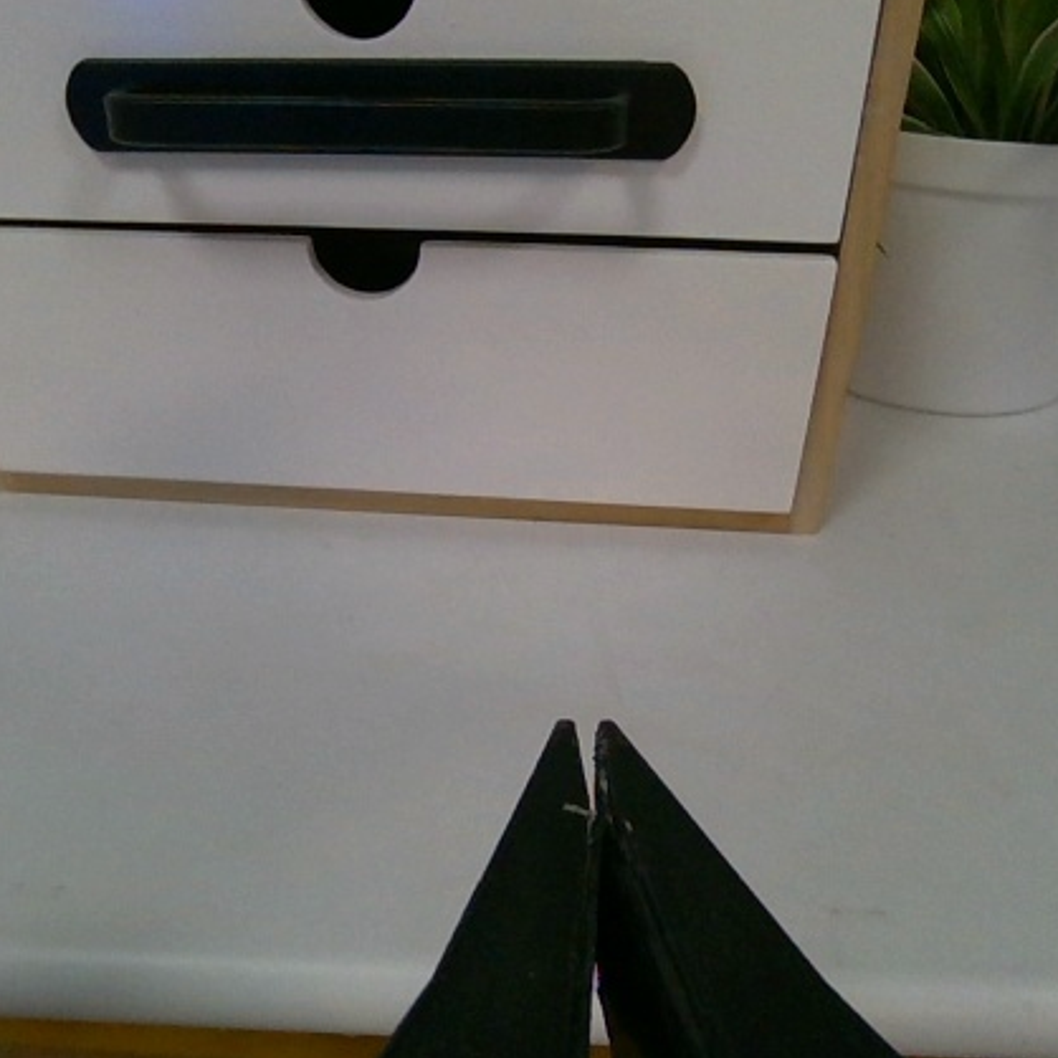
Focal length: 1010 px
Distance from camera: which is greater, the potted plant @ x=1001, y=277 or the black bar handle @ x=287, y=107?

potted plant

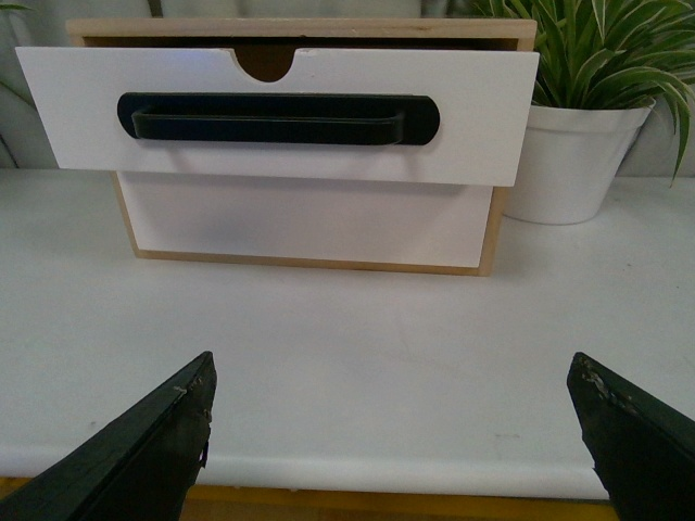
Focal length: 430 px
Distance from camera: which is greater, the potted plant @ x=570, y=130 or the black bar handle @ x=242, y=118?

potted plant

